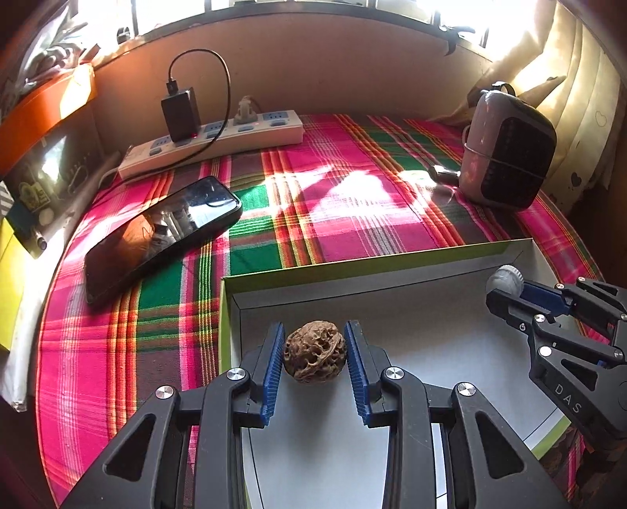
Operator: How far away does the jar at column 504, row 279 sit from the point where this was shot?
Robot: 12.5cm
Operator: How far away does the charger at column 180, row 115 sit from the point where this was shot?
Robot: 22.0cm
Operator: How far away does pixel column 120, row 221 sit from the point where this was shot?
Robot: 19.6cm
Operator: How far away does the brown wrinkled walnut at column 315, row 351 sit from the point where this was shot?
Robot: 9.6cm
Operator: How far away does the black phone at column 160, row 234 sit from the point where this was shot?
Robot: 16.9cm
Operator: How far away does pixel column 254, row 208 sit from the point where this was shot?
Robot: 19.9cm
